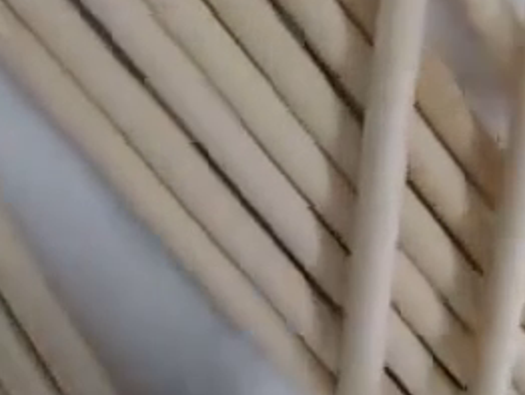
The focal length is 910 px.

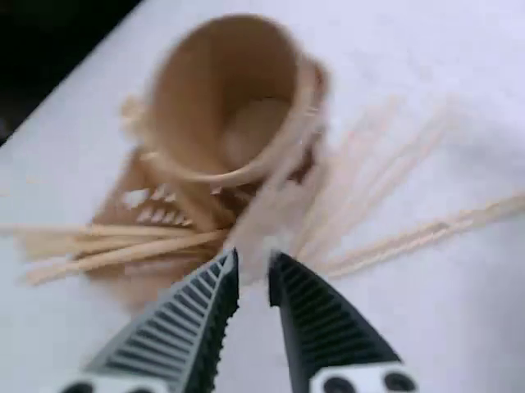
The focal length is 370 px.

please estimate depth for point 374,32 342 millimetres
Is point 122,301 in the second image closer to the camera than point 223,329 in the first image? nope
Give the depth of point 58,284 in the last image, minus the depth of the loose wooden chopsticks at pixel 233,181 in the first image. 281 millimetres
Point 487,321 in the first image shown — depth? 128 millimetres
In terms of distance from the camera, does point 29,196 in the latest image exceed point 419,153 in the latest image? yep
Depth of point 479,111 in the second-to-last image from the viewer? 127 millimetres
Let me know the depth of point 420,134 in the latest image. 324 millimetres
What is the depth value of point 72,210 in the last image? 418 millimetres
